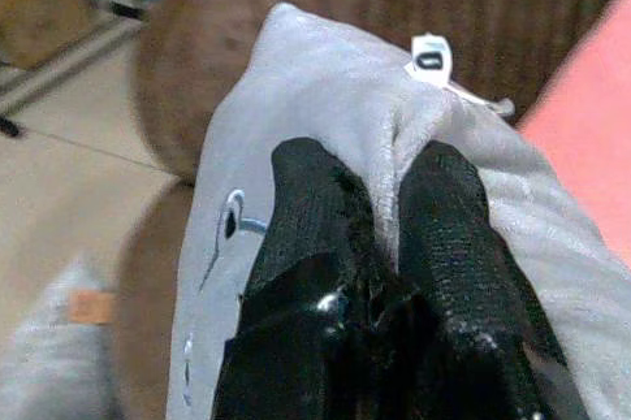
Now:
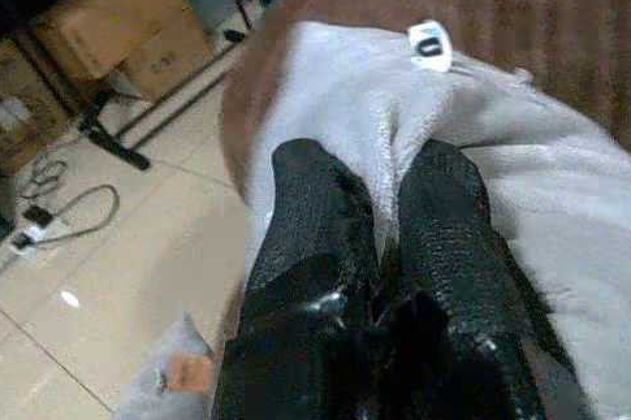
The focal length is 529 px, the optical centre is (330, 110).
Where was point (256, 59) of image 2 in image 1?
[170, 12]
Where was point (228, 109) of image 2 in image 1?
[139, 57]
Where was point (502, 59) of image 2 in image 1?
[387, 29]
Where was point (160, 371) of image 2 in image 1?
[56, 306]
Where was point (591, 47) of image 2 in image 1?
[456, 23]
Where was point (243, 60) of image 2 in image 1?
[157, 13]
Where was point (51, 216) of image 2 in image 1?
out of view
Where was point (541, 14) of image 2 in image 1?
out of view
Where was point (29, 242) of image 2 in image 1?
out of view
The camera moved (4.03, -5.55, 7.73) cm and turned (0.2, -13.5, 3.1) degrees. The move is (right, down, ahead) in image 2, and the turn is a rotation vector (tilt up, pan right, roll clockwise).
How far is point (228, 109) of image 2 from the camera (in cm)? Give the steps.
Same point in image 1: (139, 57)
Lens distortion: small
Without the rotation = (139, 57) rotated by (-0.2, 13.5, -3.1) degrees = (269, 68)
Parallax in x = 269 - 228 = 41 px
Pixels from centre = 269 - 330 = -61 px
Depth = (focal length * move right - pixels from centre * move ahead) / parallax = (529 * 4.03 - (-61) * 7.73) / 41 = (2131.87 - (-471.53)) / 41 = 2603.4 / 41 = 63.5 cm
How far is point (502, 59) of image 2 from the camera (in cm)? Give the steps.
Same point in image 1: (387, 29)
Lens distortion: small
Without the rotation = (387, 29) rotated by (-0.2, 13.5, -3.1) degrees = (514, 20)
Parallax in y = 20 - 59 = -39 px
Pixels from centre = 20 - 110 = -90 px
Depth = (focal length * move down - pixels from centre * move ahead) / parallax = (529 * (-5.55) - (-90) * 7.73) / (-39) = (-2935.95 - (-695.7)) / (-39) = -2240.25 / (-39) = 57.4 cm
